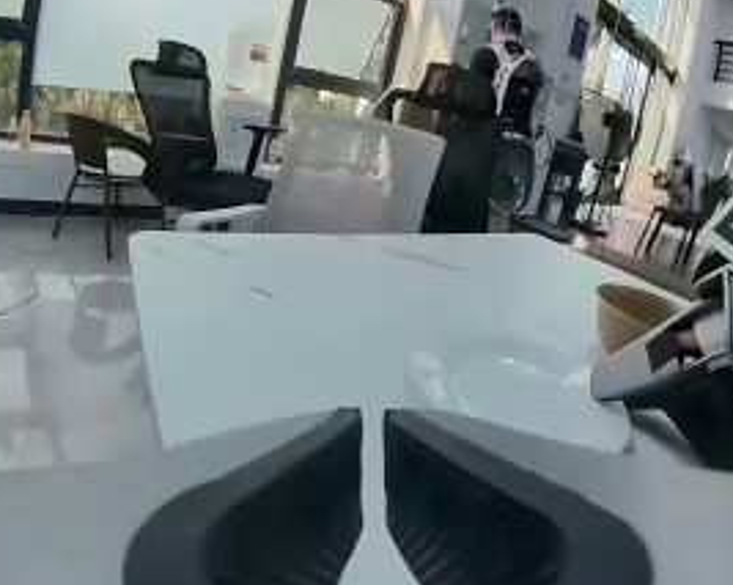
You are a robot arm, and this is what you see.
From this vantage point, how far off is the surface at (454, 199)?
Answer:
5ft.
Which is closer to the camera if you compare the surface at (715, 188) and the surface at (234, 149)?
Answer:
The surface at (234, 149).
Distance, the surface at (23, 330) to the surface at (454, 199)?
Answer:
5ft.
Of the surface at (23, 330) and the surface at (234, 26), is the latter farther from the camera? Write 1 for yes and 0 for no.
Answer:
1
